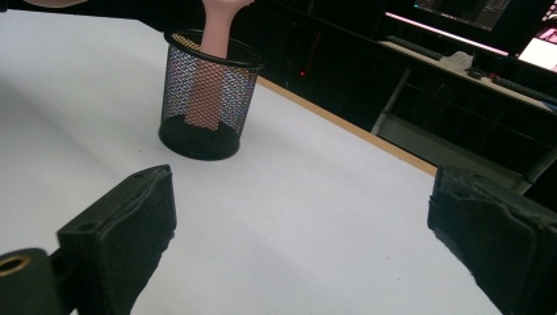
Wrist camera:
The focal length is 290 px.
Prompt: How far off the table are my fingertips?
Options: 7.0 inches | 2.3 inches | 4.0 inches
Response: 4.0 inches

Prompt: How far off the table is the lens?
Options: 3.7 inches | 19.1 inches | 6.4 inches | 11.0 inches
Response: 6.4 inches

